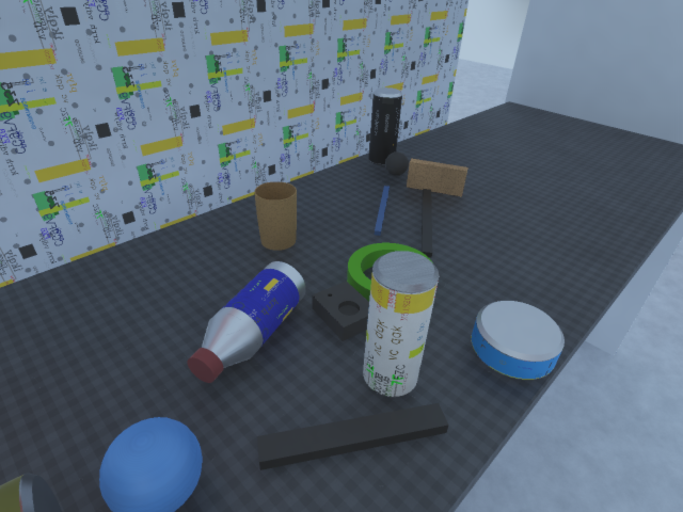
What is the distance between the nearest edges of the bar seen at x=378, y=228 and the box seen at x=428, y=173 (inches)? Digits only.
1.3
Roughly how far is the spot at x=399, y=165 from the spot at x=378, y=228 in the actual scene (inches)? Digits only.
7.6
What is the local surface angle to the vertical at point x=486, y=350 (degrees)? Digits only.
0
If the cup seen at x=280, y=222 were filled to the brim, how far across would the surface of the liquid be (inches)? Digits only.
2.1
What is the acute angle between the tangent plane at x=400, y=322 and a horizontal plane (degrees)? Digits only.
90
